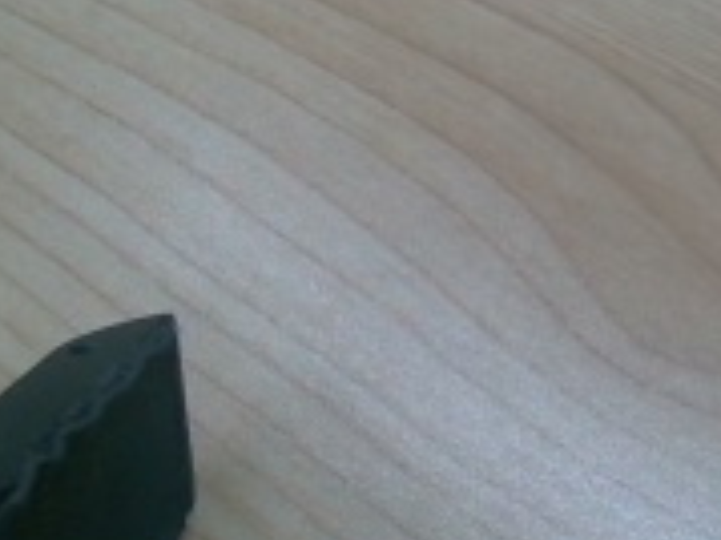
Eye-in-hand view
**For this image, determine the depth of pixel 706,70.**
Around 12.5 cm.

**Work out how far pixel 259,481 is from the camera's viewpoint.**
Roughly 10.2 cm.

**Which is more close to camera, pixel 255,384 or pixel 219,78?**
Pixel 255,384, by the look of it.

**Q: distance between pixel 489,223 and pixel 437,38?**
That's roughly 3.5 cm.

